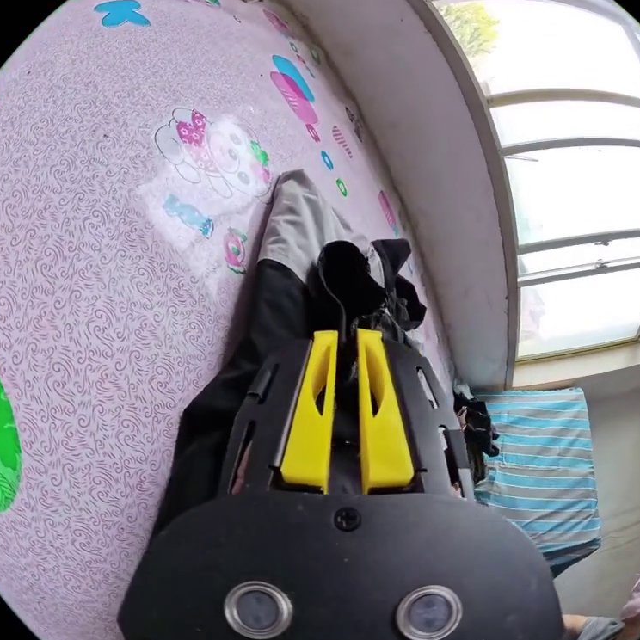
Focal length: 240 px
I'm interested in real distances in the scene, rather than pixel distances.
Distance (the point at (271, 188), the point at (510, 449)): 181.3 cm
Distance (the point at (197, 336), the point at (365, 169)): 65.2 cm
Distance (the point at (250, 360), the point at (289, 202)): 15.9 cm
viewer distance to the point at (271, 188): 25.2 cm
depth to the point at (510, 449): 110.0 cm
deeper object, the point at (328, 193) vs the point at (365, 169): the point at (365, 169)
